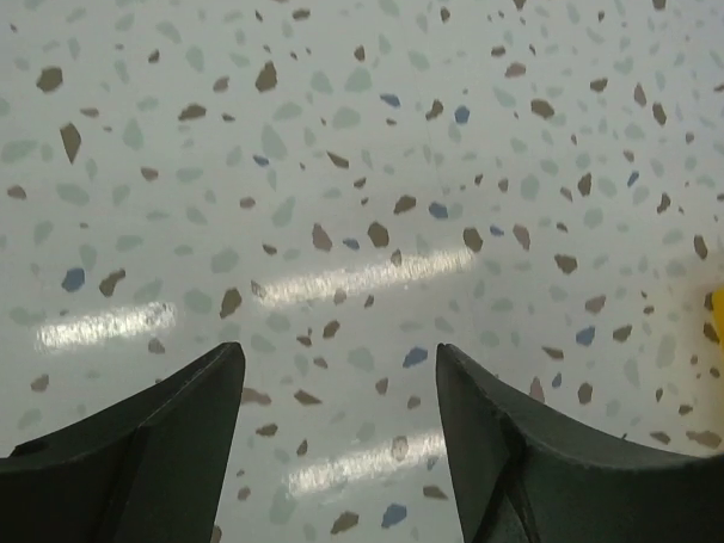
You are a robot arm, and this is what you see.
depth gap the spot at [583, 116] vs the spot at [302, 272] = 68 mm
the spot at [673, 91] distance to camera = 406 mm
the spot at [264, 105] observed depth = 330 mm
